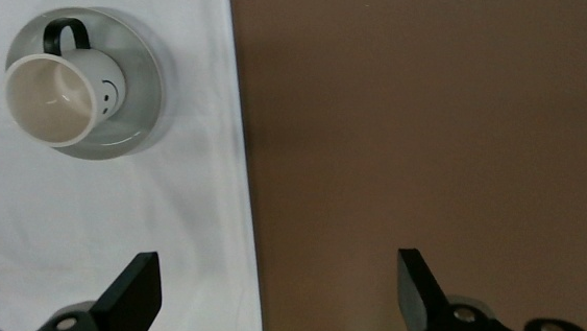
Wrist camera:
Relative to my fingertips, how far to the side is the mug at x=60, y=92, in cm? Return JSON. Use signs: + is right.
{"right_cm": -28.5}
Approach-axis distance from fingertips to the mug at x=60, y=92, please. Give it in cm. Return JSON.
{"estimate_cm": 33.4}
